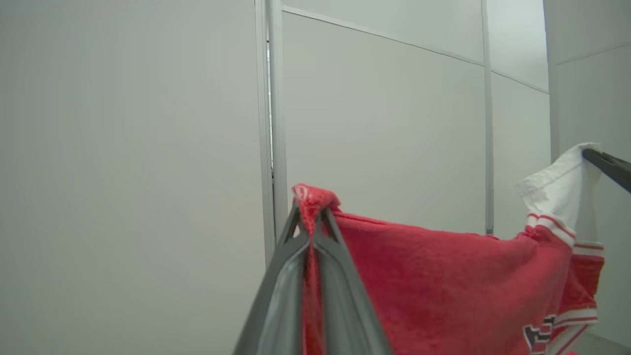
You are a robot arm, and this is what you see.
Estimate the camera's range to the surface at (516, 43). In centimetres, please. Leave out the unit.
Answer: 109.4
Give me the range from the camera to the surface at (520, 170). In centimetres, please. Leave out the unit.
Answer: 119.6
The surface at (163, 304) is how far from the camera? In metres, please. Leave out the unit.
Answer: 0.564
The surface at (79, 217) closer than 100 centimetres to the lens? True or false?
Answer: true
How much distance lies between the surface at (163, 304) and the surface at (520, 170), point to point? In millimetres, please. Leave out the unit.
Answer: 1586
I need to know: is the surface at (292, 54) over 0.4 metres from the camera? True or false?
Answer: true
